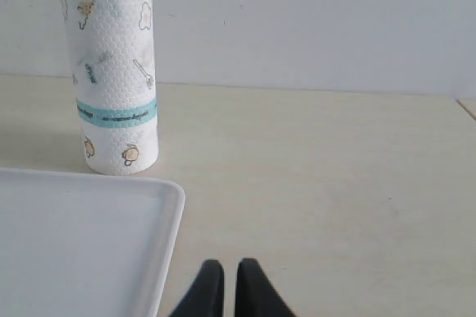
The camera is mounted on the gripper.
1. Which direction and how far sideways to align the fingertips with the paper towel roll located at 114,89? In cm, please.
left by 11.2
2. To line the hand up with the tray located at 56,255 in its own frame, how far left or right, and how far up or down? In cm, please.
left by 14.9; down by 11.0
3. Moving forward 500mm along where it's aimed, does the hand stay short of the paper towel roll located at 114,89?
no
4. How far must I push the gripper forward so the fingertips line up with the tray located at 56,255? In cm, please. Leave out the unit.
20.3
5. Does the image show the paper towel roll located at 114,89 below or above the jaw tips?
above
